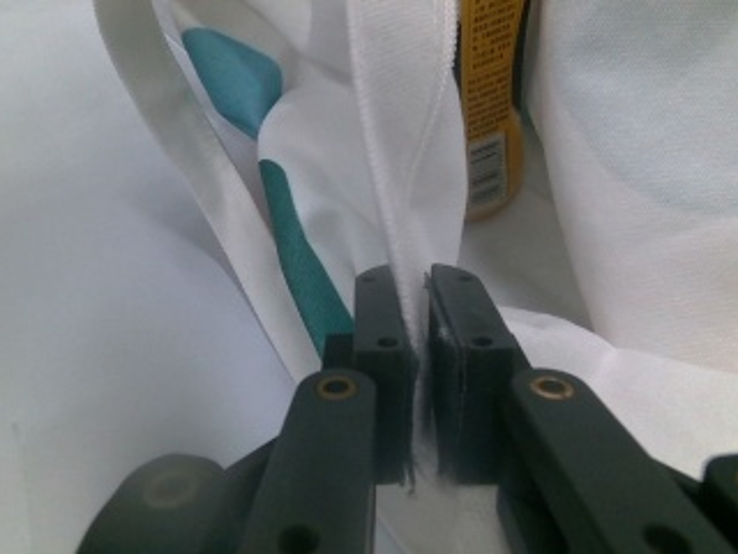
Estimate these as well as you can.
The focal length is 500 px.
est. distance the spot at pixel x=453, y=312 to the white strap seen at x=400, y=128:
3.6 cm
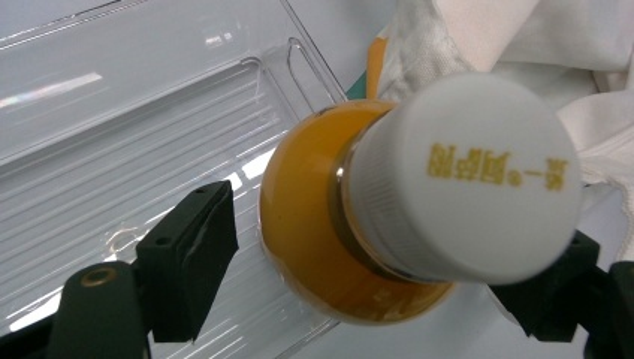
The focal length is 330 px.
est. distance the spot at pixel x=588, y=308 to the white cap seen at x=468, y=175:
4.5 cm
